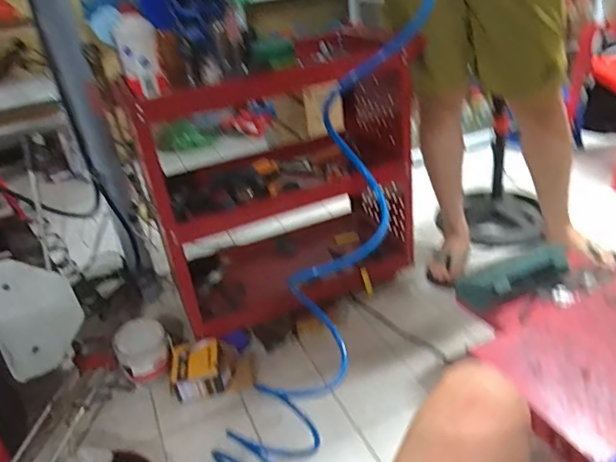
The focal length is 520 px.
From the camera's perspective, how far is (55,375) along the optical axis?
1197 millimetres

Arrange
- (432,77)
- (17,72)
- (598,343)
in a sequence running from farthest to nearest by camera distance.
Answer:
(17,72), (432,77), (598,343)

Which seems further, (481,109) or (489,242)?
(481,109)

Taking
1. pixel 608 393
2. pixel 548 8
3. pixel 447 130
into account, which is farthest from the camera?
pixel 447 130

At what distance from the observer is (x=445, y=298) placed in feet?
4.797

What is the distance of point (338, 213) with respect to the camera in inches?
64.75

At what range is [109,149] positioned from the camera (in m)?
1.344

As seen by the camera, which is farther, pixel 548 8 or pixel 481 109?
pixel 481 109

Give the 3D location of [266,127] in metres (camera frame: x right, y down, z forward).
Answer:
(-0.184, -0.459, 2.296)

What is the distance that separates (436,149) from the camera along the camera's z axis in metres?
1.485

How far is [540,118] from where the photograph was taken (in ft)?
4.161

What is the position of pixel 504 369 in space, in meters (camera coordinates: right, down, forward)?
(0.387, 0.273, 1.021)

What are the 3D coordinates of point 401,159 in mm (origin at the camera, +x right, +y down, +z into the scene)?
(243, -187, 1349)

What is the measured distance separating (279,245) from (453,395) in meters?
1.131

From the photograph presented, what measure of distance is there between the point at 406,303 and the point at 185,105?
801mm

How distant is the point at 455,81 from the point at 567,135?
1.016ft

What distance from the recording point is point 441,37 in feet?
4.036

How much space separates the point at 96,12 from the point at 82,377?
1.798 meters

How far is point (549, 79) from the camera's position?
1.211 m

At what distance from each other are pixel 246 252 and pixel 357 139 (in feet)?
1.578

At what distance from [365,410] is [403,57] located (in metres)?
0.816

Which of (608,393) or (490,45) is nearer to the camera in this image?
(608,393)

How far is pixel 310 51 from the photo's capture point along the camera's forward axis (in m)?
1.267
